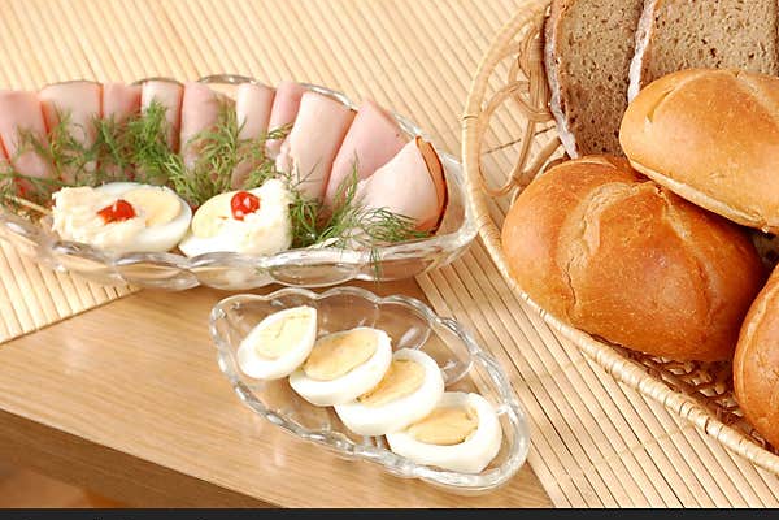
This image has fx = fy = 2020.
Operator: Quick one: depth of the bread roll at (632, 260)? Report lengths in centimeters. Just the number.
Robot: 77.4
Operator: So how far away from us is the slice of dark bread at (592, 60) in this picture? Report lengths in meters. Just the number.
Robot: 0.871
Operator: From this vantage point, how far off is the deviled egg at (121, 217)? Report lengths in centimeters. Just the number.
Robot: 85.2
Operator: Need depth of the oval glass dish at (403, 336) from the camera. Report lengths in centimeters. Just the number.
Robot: 83.6
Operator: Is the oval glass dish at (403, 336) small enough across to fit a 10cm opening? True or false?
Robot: true
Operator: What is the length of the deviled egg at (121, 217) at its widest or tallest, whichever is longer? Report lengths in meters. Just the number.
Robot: 0.058
